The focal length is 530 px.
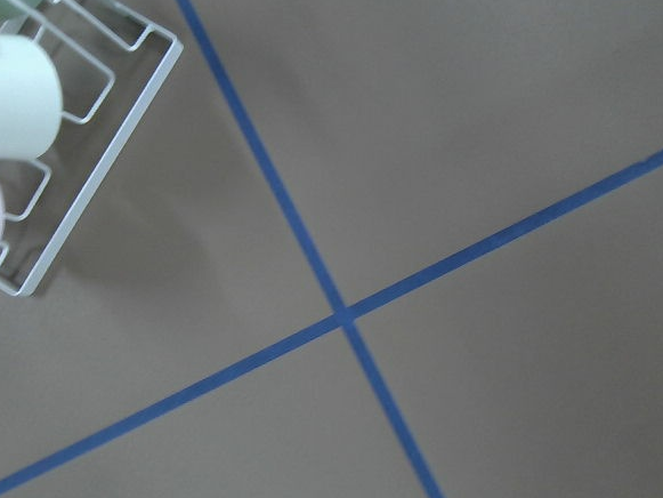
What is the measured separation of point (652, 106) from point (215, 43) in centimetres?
32.0

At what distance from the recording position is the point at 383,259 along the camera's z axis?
37.8cm

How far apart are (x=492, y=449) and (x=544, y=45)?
0.287 metres

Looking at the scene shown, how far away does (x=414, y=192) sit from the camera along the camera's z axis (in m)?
0.380

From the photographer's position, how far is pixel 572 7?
381mm

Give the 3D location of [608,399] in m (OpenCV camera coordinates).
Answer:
(0.186, 0.101, 0.352)

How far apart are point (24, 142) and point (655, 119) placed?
40.9cm

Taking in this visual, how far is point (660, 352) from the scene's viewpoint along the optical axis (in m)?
0.351

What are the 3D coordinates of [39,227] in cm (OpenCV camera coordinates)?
(-22.3, -1.6, 40.8)

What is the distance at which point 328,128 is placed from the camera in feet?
1.285

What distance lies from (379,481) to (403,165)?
222 millimetres

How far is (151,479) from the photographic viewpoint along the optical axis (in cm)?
38.1

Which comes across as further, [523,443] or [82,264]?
[82,264]

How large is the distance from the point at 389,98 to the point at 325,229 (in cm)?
10.6

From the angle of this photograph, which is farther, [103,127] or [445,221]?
[103,127]

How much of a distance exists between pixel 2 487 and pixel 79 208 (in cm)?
21.5

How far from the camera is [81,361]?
1.297ft

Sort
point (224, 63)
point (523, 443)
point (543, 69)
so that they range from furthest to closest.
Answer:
1. point (224, 63)
2. point (543, 69)
3. point (523, 443)

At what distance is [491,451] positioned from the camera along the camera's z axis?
357 millimetres

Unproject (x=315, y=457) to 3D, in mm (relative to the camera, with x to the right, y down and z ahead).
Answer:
(-11, 146, 370)

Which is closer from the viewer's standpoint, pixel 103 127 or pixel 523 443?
pixel 523 443

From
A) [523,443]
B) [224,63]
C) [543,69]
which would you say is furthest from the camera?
[224,63]

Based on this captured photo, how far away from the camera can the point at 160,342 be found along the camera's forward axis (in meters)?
0.390
